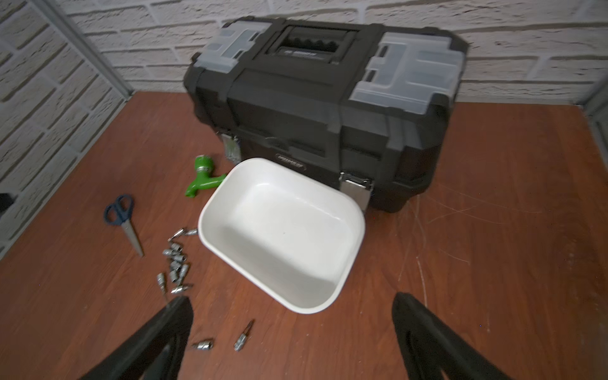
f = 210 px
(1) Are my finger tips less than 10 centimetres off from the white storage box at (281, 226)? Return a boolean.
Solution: False
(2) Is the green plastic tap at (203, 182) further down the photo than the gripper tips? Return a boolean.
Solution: False.
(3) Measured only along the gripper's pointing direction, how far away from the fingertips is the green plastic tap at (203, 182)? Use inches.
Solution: 13.2 inches.
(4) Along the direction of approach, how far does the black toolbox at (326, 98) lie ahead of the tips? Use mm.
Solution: Approx. 211 millimetres.
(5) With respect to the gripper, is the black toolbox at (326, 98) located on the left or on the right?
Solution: I'd say right.
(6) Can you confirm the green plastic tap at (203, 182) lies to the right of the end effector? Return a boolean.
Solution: False
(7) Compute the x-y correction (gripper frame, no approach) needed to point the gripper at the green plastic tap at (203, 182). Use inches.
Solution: Shift 7.5 inches to the left and 4.0 inches down.
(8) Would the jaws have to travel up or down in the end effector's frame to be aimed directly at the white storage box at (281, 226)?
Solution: In gripper coordinates, pointing straight at the white storage box at (281, 226) requires the gripper to move down.
